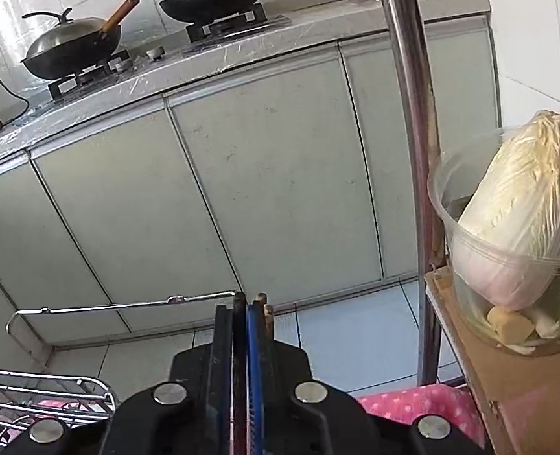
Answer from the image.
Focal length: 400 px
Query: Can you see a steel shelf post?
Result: Yes.
